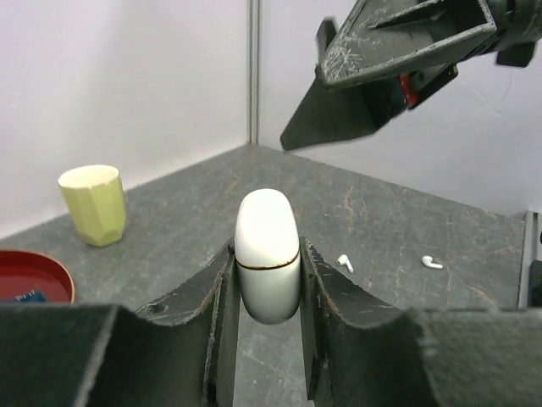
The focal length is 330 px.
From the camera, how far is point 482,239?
59.0 centimetres

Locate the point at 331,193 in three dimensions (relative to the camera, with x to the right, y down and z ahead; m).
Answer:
(0.122, -0.024, 0.727)

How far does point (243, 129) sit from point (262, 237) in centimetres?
92.8

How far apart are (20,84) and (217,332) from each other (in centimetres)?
63.8

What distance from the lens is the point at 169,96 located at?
2.479 feet

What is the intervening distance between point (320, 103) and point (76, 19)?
54.3cm

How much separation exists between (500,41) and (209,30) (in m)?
0.710

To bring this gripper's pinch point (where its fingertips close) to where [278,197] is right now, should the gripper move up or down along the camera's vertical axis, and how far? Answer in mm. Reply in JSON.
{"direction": "up", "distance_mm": 21}

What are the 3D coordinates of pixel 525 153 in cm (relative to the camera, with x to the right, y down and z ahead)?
(49.4, -10.2, 65.0)

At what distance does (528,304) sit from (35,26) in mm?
839

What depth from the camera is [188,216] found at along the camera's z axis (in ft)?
2.039

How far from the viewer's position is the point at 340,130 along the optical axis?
0.246 meters

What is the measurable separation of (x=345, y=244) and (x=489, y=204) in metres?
0.387

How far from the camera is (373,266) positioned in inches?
20.22

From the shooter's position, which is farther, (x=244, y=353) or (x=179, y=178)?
(x=179, y=178)

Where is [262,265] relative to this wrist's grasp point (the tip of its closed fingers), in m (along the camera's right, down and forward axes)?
(-0.003, 0.001, -0.040)

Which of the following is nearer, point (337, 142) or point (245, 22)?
point (337, 142)

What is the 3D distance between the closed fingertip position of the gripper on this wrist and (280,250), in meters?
0.039

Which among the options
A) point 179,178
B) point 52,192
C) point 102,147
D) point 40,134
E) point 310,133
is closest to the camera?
point 310,133

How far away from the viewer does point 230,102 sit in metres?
0.921

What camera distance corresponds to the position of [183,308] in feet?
0.250

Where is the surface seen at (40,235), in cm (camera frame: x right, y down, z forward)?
(-39.6, 5.1, 55.1)

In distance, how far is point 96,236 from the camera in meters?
0.508

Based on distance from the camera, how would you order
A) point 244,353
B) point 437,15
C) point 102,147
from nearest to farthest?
point 437,15, point 244,353, point 102,147

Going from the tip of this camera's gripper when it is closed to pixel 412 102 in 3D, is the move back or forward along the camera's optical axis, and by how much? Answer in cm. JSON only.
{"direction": "forward", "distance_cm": 7.2}

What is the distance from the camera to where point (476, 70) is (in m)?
0.645

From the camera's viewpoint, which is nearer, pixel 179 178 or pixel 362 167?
pixel 179 178
